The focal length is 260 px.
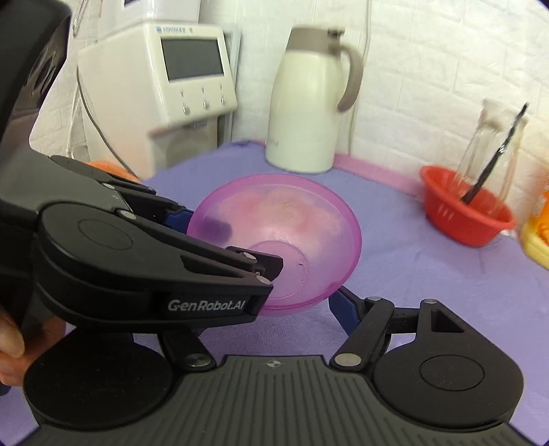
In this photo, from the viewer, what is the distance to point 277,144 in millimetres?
448

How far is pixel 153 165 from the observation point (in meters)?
0.497

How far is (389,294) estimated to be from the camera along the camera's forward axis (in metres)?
0.220

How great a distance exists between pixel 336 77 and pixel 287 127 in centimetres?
12.4

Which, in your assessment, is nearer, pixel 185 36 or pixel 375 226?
pixel 375 226

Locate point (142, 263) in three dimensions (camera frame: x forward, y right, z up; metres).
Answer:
(0.058, -0.034, -0.010)

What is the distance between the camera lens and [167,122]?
1.370 ft

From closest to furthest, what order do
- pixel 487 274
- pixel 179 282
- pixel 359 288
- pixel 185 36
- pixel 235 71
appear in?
pixel 179 282 → pixel 359 288 → pixel 487 274 → pixel 185 36 → pixel 235 71

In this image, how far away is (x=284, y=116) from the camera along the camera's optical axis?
417 millimetres

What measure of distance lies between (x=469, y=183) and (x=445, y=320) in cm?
35.2

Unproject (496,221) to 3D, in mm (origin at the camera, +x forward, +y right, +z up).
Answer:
(253, 301, 3)

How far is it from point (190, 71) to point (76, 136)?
1.765 ft

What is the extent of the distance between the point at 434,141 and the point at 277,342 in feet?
1.537

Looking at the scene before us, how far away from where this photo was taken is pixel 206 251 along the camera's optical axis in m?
0.090

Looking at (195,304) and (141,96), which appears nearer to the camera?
(195,304)

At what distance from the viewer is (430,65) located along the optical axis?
1.144ft

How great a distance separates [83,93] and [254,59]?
53.1 cm

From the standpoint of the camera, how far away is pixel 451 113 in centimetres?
37.4

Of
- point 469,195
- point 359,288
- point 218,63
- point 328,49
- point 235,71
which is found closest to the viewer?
point 359,288

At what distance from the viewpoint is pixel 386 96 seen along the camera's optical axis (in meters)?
0.427

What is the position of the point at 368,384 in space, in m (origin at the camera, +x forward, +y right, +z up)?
(0.047, 0.021, -0.037)

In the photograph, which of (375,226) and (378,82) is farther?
(378,82)

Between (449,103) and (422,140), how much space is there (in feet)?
0.326
